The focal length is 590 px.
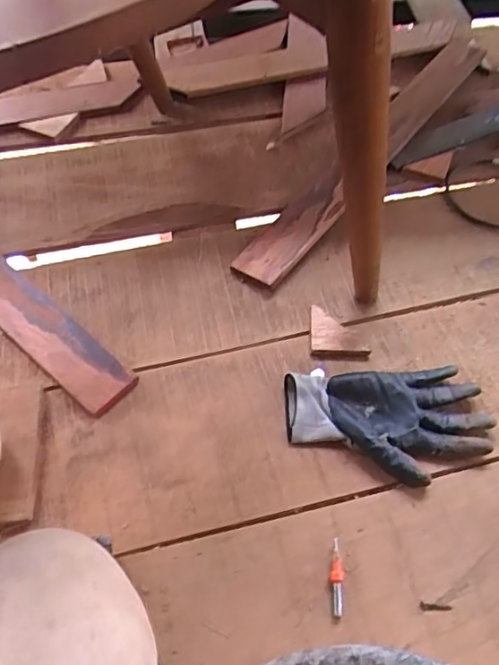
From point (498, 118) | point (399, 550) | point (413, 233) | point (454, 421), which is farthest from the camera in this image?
point (498, 118)

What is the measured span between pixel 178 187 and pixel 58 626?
64.5 cm

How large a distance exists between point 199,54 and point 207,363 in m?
0.567

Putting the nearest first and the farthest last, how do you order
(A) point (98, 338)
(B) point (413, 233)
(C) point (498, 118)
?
(A) point (98, 338), (B) point (413, 233), (C) point (498, 118)

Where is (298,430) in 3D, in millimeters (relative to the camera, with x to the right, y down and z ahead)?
(52, 104, 616)

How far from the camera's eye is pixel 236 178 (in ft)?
2.689

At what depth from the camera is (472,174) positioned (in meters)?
0.816

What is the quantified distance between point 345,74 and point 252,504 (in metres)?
0.401

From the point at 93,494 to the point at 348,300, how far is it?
14.47 inches

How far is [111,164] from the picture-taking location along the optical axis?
828 mm

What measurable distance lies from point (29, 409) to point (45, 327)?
11.3cm

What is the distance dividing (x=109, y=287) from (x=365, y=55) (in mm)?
452

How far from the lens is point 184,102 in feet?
2.916

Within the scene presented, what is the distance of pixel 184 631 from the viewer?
52.5 cm

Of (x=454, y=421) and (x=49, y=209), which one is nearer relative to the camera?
(x=454, y=421)

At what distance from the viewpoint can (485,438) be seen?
601 mm

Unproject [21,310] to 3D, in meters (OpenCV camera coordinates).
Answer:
(-0.272, -0.027, 0.702)

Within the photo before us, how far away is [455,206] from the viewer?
78.2 cm

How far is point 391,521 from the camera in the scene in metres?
0.574

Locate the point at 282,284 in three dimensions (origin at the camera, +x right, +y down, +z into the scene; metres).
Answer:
(0.041, -0.060, 0.722)

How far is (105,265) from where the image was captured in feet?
2.458

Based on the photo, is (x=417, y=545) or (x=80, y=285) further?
(x=80, y=285)

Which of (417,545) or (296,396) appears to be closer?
(417,545)
